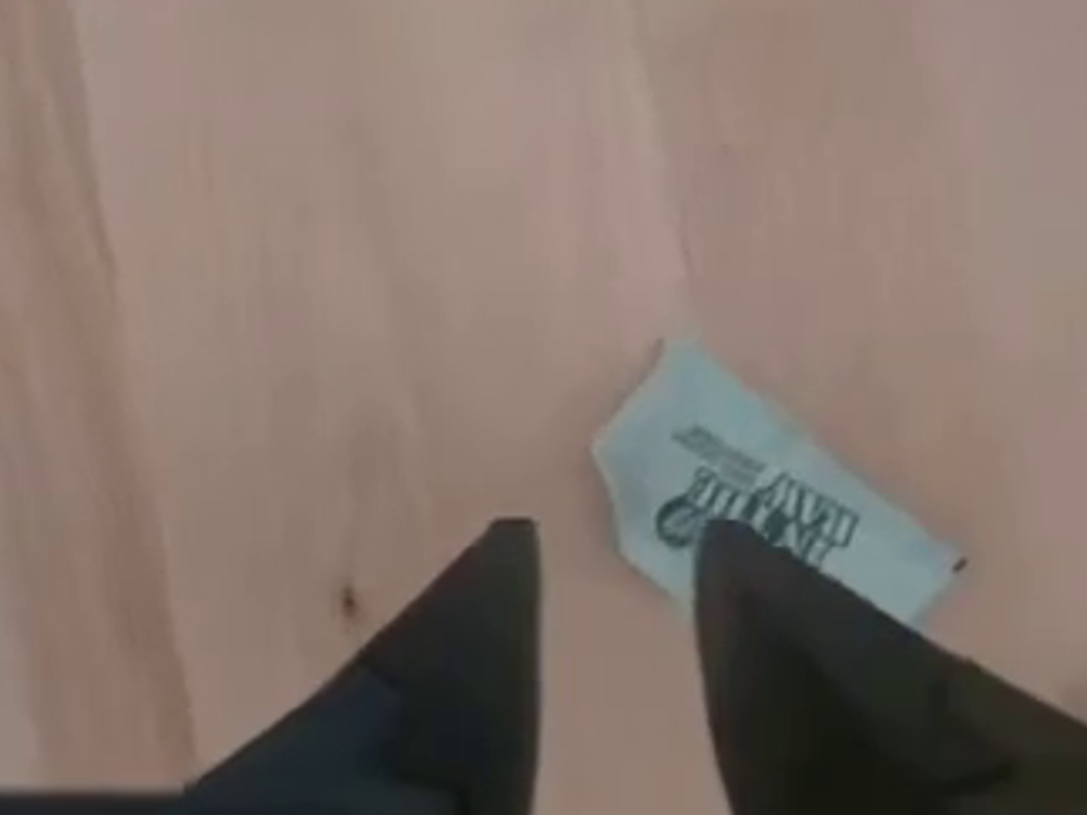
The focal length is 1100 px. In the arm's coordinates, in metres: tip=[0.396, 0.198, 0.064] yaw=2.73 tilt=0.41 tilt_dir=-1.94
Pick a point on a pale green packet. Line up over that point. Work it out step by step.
Pale green packet: pixel (702, 451)
Spot straight below the gripper: (571, 531)
Offset right in the picture ≈ 0.021 m
Offset up in the picture ≈ 0.014 m
Picture right, in the arm's axes = (cos(yaw), sin(yaw)) = (cos(2.73), sin(2.73)) = (-0.916, 0.400)
Picture up, in the arm's axes = (-sin(yaw), cos(yaw)) = (-0.400, -0.916)
Move = offset right × picture right + offset up × picture up = 0.021 × (-0.916, 0.400) + 0.014 × (-0.400, -0.916) = (-0.025, -0.004) m
Target = tip + move = (0.396, 0.198) + (-0.025, -0.004) = (0.371, 0.194) m
Distance to move = √((-0.025)² + (-0.004)²) = 0.025 m
Already lined up (within 0.02 m)? 0.025 ≥ 0.02, so no
